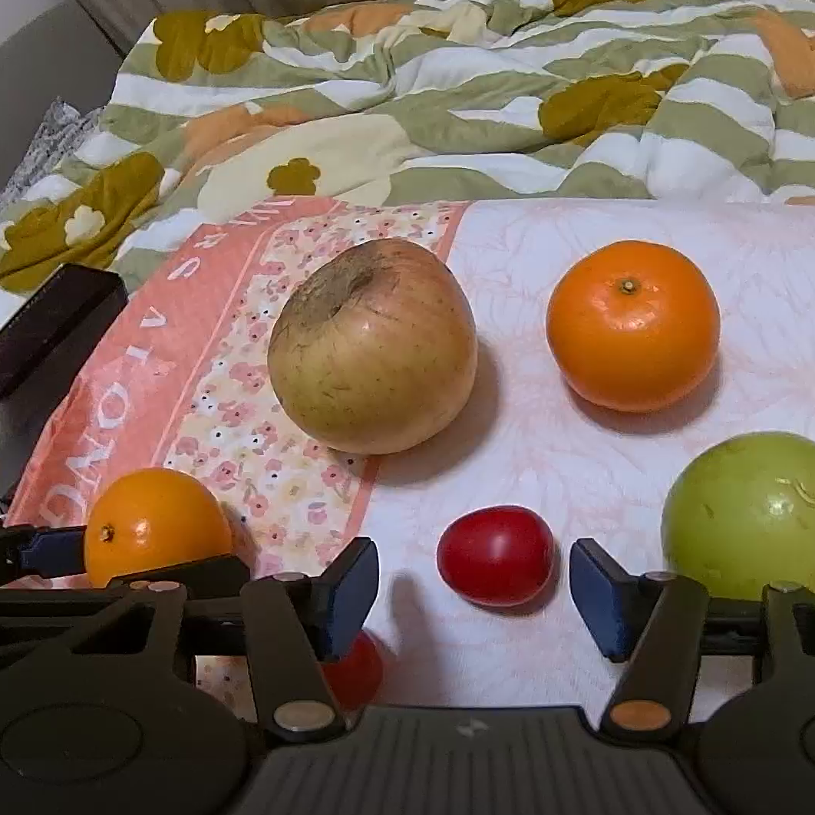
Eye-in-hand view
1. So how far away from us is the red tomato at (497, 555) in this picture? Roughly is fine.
16 centimetres
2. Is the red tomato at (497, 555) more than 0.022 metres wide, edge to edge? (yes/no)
yes
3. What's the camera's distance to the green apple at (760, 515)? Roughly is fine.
12 centimetres
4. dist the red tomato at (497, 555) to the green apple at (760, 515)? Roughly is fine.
7 centimetres
